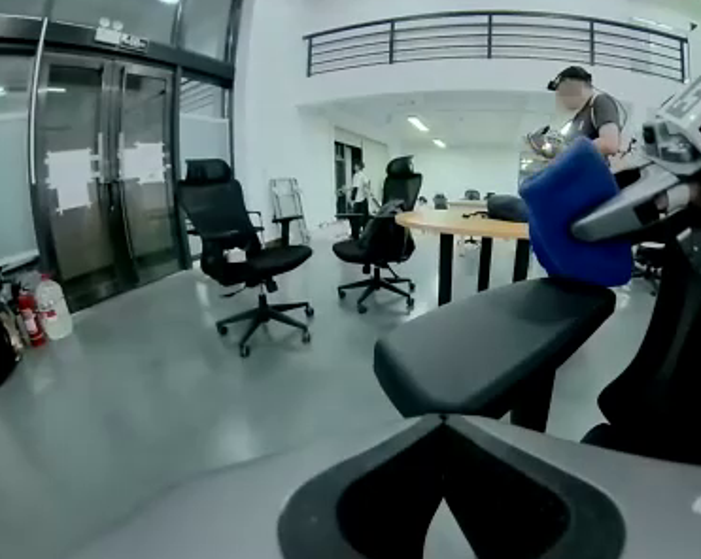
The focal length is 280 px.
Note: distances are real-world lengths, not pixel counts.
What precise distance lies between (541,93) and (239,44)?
4.319 m

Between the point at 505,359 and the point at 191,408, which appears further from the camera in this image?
the point at 191,408

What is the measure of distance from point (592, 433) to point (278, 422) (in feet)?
3.818

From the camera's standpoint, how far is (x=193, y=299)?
2.645 metres

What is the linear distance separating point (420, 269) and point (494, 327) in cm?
290.4

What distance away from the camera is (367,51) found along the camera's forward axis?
12.945 feet

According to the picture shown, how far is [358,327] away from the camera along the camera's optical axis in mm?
1898

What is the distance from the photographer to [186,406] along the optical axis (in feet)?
4.319

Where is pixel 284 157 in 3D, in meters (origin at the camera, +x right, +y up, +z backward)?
(-1.120, 1.933, -4.550)

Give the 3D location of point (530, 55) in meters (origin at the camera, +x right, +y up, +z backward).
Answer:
(2.286, 3.256, -2.865)

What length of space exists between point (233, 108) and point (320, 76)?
5.131 ft

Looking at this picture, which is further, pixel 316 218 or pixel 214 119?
pixel 316 218

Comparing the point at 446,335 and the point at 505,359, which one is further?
the point at 446,335

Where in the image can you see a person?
(586, 119)

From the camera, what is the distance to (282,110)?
4.288 m

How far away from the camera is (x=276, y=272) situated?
5.526 feet

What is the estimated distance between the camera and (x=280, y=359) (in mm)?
1622

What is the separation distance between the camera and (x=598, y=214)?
16.9 centimetres
